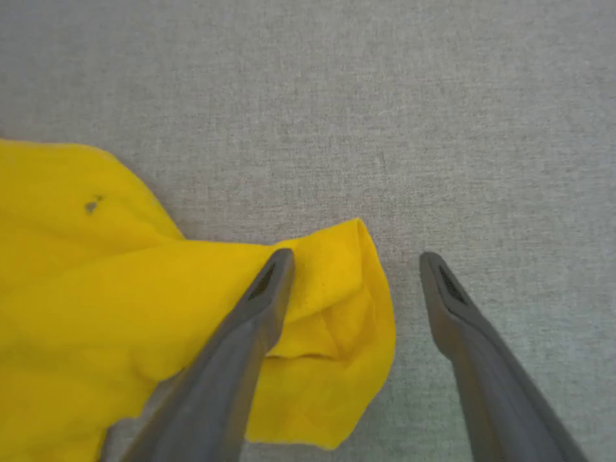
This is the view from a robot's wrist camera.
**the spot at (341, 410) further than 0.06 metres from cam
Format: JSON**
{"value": true}

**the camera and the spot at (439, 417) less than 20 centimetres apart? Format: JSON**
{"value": true}

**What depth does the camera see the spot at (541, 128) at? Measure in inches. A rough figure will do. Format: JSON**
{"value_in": 4}

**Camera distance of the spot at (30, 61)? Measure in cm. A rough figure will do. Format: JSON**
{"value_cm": 16}

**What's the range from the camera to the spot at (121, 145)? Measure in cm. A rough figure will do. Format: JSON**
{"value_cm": 14}

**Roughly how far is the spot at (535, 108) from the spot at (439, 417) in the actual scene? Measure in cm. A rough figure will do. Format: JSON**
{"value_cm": 12}

